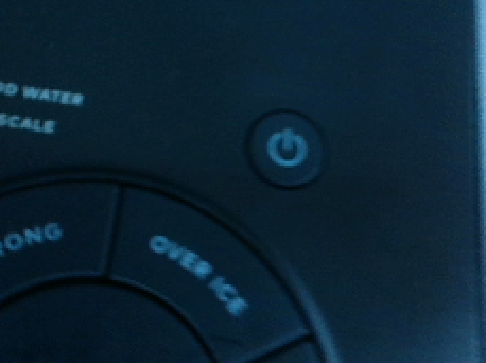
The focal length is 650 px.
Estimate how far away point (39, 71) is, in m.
0.097
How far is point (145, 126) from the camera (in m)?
0.097
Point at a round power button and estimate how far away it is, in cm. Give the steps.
Pixel: (285, 145)
Opposite edges: (249, 149), (323, 149)
Size in pixels = 323 − 249 = 74 px
Actual size ≈ 1.1 cm
Depth = focal length × actual size ÷ size in pixels = 650 × 1.1 ÷ 74 = 9.7 cm
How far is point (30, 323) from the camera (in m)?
0.086
